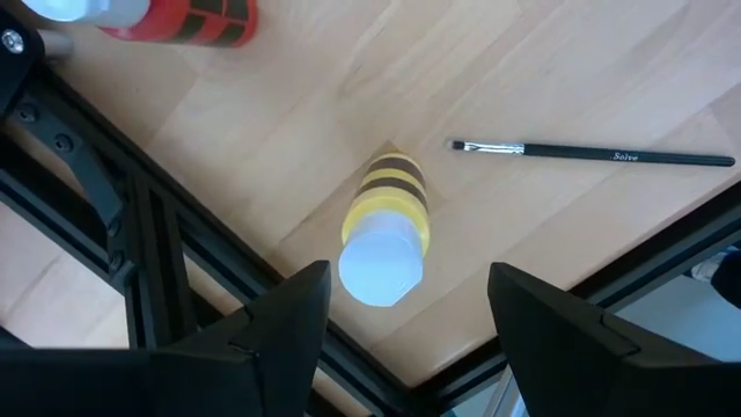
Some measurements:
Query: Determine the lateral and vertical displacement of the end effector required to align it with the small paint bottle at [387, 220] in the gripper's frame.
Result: 0.006 meters left, 0.010 meters up
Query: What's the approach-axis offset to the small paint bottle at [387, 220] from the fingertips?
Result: about 0.020 meters
